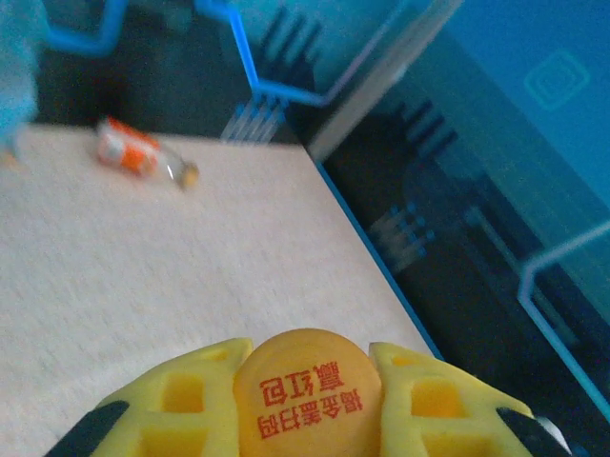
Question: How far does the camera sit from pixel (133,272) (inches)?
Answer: ~19.6 in

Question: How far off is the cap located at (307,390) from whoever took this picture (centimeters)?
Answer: ~6.5 cm

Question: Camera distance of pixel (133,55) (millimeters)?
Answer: ~524 mm

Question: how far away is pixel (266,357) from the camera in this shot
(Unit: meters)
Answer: ~0.071 m

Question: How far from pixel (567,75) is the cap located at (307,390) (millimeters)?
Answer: ~753 mm

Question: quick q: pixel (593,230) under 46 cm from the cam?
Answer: No

